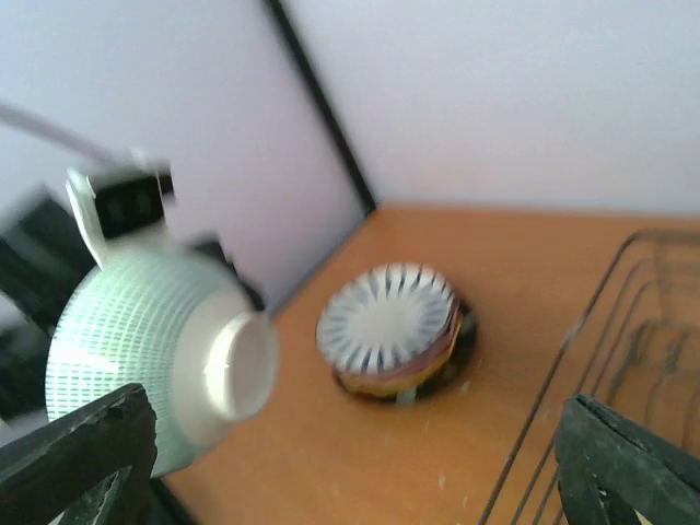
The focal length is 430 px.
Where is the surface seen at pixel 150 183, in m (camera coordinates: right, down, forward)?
(-0.121, -0.047, 0.259)

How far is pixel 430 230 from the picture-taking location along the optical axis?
0.850 m

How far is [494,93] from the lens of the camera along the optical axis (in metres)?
0.682

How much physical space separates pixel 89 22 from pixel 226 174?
1.013 feet

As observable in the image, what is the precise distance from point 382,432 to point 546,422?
0.196 metres

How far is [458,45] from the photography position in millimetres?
667

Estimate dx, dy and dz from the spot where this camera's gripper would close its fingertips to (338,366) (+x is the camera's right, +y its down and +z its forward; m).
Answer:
(-0.016, 0.108, 0.469)

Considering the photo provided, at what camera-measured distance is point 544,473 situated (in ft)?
1.416

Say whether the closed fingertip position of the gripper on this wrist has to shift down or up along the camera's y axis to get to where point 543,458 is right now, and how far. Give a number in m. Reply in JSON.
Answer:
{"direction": "down", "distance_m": 0.174}

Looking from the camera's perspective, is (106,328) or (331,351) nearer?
(106,328)

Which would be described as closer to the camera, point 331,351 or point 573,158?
point 331,351

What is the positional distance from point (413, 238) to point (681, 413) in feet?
1.682

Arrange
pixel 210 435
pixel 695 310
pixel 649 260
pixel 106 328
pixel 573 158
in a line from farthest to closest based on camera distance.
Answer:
pixel 573 158, pixel 649 260, pixel 695 310, pixel 210 435, pixel 106 328

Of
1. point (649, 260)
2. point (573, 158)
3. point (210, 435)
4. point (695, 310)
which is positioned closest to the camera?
point (210, 435)

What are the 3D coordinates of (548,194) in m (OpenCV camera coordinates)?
(0.346, -0.115, 0.741)

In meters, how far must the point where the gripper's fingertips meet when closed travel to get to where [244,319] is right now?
0.106

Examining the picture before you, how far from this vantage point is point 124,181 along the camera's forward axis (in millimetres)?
244

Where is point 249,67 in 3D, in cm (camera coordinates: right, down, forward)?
(-19.2, -37.1, 81.9)

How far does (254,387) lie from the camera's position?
0.632ft

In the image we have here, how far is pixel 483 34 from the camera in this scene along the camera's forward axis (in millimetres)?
630

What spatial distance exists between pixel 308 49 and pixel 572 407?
0.919m

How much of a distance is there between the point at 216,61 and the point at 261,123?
0.137 metres

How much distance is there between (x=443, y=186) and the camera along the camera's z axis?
88.9cm

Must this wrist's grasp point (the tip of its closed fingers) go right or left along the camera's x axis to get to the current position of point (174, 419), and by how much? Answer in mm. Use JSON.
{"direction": "left", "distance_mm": 71}

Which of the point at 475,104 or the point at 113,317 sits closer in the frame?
the point at 113,317

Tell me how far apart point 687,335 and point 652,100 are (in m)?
0.302

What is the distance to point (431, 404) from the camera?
0.548 m
